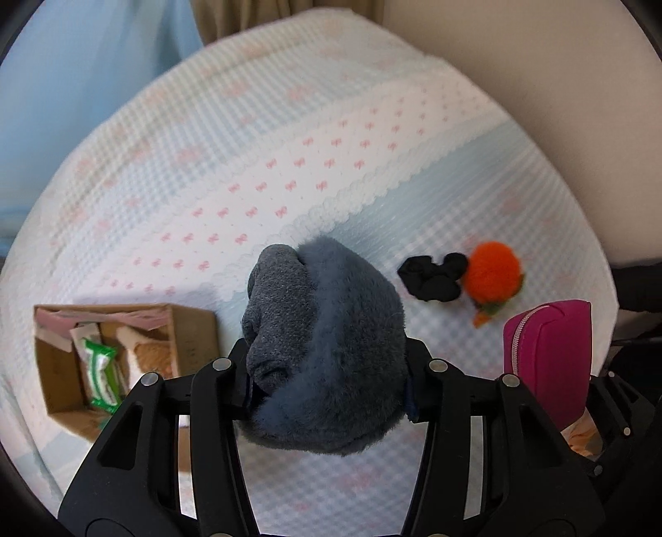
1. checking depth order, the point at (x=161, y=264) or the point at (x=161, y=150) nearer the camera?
The point at (x=161, y=264).
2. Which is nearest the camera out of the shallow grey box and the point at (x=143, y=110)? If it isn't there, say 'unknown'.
unknown
